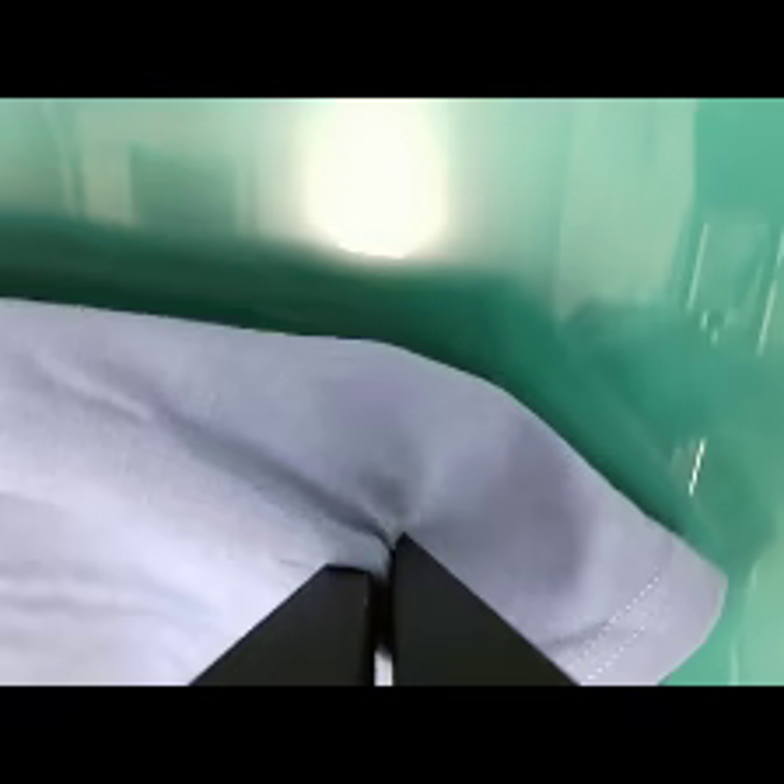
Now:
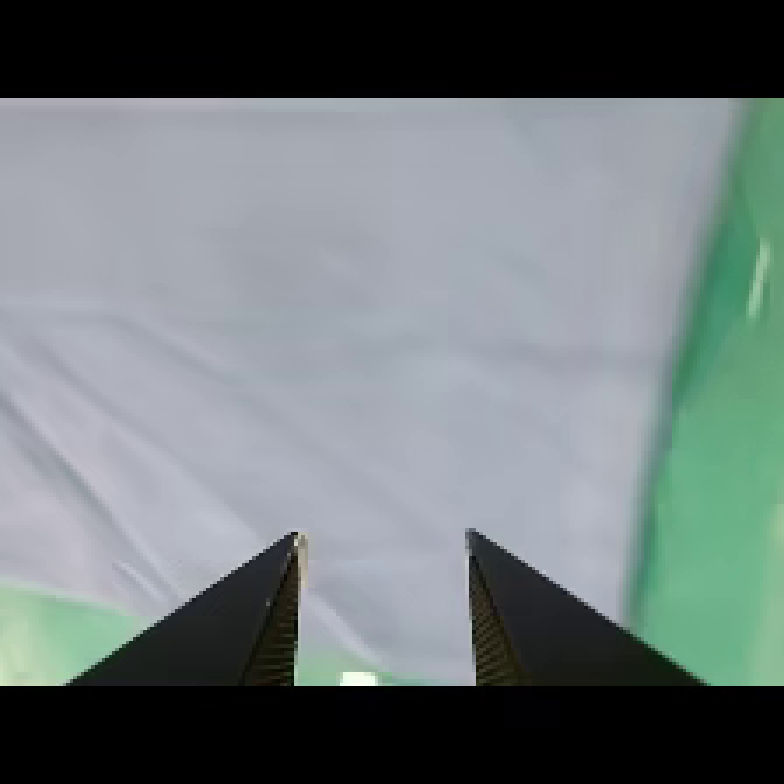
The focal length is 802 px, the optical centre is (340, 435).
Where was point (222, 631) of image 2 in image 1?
on the gripper
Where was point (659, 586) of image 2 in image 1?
out of view
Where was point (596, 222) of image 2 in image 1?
out of view
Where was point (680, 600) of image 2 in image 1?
out of view
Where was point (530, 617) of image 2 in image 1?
on the gripper
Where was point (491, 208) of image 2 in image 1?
out of view
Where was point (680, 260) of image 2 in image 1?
out of view
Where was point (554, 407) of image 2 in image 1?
out of view
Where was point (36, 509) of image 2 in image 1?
out of view
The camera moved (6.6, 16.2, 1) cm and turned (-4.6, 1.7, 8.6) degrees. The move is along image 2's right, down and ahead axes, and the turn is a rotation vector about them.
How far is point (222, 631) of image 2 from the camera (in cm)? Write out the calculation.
Match in image 1: it moves with the camera, so can't triangulate
Depth ≈ 11.9 cm
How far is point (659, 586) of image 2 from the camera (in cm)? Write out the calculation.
Match in image 1: out of view, so can't triangulate
Depth ≈ 30.1 cm
